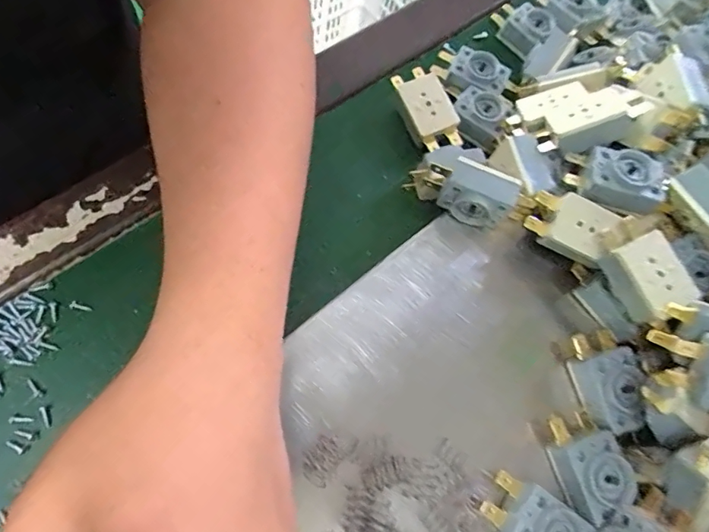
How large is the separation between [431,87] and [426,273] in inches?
4.64

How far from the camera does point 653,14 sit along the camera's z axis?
0.35m

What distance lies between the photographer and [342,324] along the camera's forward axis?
0.24 meters

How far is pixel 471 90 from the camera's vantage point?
0.30m

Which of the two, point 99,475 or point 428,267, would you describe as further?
point 428,267

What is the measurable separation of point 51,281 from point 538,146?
0.26m

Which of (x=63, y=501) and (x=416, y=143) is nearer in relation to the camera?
(x=63, y=501)

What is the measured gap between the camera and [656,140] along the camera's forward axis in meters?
0.26

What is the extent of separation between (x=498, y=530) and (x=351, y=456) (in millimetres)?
70

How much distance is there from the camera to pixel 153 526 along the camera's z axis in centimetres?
13.7

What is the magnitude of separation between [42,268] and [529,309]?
0.25m

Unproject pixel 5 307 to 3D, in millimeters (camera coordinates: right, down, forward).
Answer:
(-169, 20, 236)

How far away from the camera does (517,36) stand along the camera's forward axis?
33.1 cm

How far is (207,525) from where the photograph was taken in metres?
0.14

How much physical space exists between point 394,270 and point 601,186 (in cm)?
11.0

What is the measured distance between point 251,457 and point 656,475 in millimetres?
180

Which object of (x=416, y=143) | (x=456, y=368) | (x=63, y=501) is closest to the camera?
(x=63, y=501)

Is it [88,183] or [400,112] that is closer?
[88,183]

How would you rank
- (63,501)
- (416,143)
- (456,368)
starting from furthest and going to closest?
1. (416,143)
2. (456,368)
3. (63,501)

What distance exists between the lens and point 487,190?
9.64 inches

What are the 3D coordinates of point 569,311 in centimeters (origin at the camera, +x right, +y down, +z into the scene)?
(11.6, 2.4, 26.2)

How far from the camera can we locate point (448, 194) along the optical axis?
0.831ft

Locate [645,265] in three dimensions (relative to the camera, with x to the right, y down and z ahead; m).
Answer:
(0.135, 0.000, 0.225)
